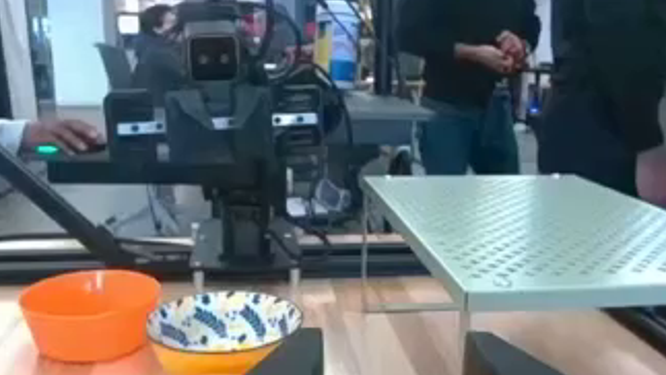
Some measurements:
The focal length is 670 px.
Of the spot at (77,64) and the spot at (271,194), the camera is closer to the spot at (271,194).
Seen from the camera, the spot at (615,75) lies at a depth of 1.28 metres.
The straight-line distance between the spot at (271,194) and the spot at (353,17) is 1.36 metres.
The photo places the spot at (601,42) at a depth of 1.26 metres.
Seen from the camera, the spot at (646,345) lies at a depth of 0.59 metres.
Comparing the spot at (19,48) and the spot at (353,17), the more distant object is the spot at (19,48).
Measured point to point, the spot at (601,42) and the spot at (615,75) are 0.07 metres apart.
